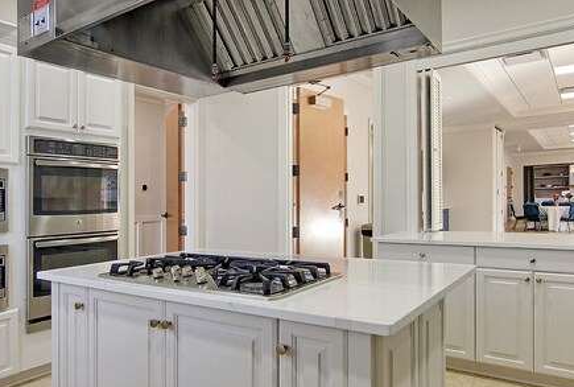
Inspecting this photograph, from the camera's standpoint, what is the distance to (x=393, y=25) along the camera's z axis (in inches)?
63.9

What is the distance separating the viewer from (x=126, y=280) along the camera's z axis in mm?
1609

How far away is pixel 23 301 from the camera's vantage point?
2764 millimetres

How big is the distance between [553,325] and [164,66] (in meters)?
2.61

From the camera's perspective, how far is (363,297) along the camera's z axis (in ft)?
4.53

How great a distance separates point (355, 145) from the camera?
6.21 meters

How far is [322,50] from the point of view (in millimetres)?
1794

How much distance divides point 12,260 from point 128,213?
3.39 ft

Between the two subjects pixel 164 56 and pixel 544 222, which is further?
pixel 544 222

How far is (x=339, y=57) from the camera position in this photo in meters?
1.77

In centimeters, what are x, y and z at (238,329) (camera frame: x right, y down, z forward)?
(-15, 41, 139)

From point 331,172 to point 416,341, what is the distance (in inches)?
147

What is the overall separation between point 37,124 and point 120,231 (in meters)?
1.05

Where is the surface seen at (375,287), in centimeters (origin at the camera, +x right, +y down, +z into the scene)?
(29, 31, 155)

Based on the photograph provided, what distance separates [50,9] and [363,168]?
5.32 m

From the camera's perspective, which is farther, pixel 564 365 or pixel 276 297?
pixel 564 365

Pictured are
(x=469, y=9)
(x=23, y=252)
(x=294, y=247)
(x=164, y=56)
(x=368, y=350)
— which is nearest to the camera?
(x=368, y=350)

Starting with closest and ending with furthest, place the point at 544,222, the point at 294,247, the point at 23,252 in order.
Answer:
the point at 23,252 → the point at 294,247 → the point at 544,222

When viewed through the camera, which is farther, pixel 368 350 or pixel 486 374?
pixel 486 374

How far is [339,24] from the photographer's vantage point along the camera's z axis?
66.4 inches

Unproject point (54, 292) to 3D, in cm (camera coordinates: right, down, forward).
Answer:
(-99, 42, 186)

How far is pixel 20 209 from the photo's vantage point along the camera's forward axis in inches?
108

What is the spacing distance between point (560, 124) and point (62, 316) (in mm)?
9346
